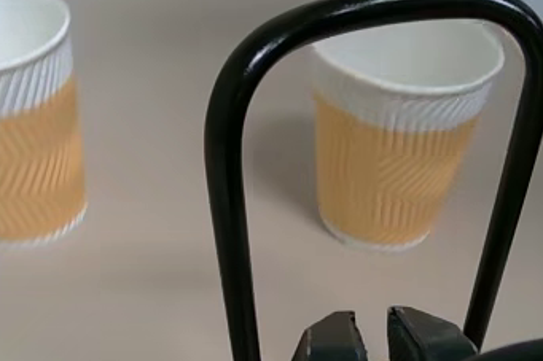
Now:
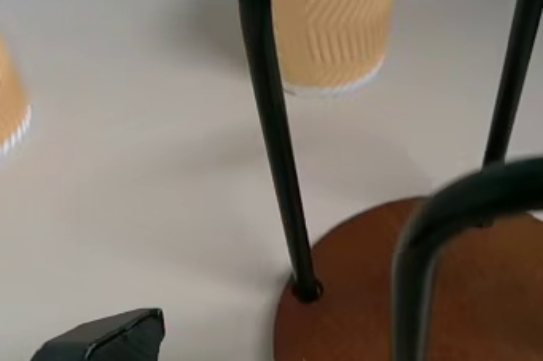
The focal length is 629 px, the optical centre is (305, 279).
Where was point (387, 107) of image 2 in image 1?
[429, 275]
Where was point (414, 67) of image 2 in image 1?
[457, 243]
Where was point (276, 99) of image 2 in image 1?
moved
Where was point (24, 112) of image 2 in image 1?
[81, 205]
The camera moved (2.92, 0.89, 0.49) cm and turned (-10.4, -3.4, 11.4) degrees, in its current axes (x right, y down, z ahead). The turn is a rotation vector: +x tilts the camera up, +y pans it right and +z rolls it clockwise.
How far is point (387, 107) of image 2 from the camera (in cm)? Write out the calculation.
In image 1: (429, 275)
Lens distortion: small
Corrected for the turn = (429, 275) rotated by (10.4, 3.4, -11.4) degrees = (456, 130)
Shift in x = 456 - 387 = 69 px
Pixels from centre = 456 - 305 = 151 px
Depth = (focal length * move right - pixels from centre * move ahead) / shift = (629 * 2.92 - 151 * 0.49) / 69 = (1836.68 - 73.99) / 69 = 1762.69 / 69 = 25.5 cm
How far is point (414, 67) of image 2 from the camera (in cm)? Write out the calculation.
In image 1: (457, 243)
Lens distortion: small
Corrected for the turn = (457, 243) rotated by (10.4, 3.4, -11.4) degrees = (480, 90)
Shift in x = 480 - 414 = 66 px
Pixels from centre = 480 - 305 = 175 px
Depth = (focal length * move right - pixels from centre * move ahead) / shift = (629 * 2.92 - 175 * 0.49) / 66 = (1836.68 - 85.75) / 66 = 1750.93 / 66 = 26.5 cm
